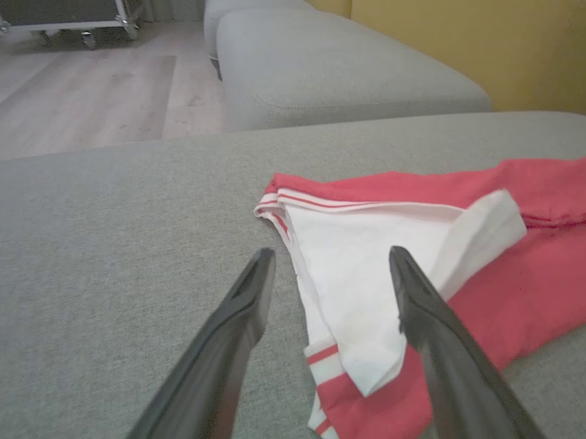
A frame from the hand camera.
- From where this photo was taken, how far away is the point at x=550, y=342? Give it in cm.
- I'd say 14.9 cm.
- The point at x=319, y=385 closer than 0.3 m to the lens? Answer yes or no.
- yes
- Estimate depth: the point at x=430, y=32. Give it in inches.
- I'd say 34.3 in.
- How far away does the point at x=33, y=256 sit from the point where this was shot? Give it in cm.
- Close to 20.8 cm.
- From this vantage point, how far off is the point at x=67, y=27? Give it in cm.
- Approximately 200.2 cm.
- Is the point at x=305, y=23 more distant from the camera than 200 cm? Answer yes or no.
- no
